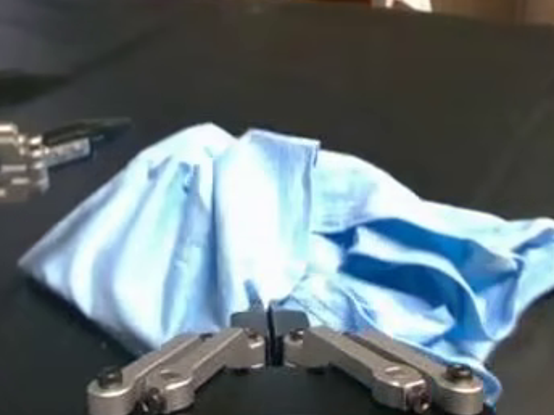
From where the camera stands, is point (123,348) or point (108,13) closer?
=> point (123,348)
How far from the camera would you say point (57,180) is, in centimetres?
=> 45.5
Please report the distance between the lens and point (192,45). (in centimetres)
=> 64.5
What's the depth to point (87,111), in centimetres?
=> 55.1
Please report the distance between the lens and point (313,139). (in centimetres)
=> 44.5
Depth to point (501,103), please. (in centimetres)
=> 44.1
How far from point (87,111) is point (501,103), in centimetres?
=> 40.1
